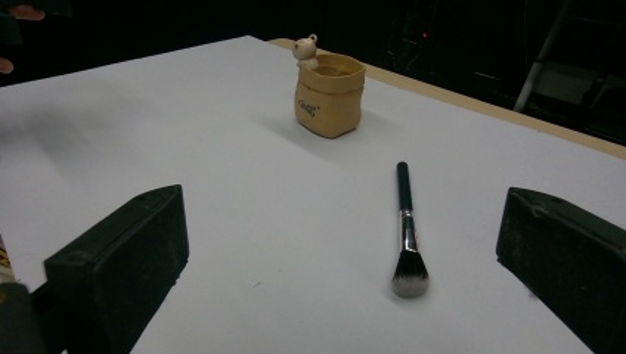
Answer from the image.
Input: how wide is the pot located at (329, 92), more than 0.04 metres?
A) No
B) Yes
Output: B) Yes
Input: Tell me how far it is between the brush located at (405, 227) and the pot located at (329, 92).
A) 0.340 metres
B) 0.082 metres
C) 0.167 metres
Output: C) 0.167 metres
